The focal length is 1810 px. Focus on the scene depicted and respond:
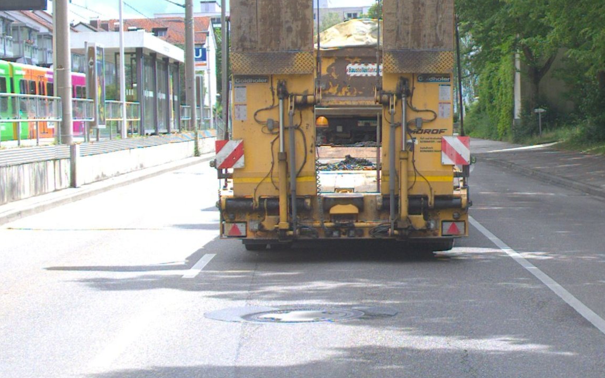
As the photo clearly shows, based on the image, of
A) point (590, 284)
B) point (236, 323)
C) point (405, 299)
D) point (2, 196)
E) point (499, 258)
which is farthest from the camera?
point (2, 196)

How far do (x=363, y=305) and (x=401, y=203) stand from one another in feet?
10.9

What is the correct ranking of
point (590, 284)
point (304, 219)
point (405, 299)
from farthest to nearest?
point (304, 219), point (590, 284), point (405, 299)

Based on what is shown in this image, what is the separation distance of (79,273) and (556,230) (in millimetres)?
8543

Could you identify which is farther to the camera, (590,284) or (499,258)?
(499,258)

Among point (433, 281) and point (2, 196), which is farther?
point (2, 196)

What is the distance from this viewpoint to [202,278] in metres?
17.1

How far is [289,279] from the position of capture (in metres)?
17.5

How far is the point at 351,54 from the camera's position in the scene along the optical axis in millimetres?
28877

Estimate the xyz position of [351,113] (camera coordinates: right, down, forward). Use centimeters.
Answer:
(77, -120, 2887)

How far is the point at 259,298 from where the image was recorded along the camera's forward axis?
1542cm

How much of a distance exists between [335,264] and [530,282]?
100 inches

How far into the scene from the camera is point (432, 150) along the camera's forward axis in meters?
17.8

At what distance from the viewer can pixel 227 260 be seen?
19.2m

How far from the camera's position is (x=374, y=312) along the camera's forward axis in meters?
14.3

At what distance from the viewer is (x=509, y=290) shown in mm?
15862

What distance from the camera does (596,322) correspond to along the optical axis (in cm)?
1343

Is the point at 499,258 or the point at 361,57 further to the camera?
the point at 361,57

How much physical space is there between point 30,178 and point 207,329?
54.6 feet

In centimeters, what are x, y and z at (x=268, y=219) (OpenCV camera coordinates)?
(-34, 30, 1810)

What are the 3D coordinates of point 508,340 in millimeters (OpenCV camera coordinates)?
(1404, 1024, 12363)

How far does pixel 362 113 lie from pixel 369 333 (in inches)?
637

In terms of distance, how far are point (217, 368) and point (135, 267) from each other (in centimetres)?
740
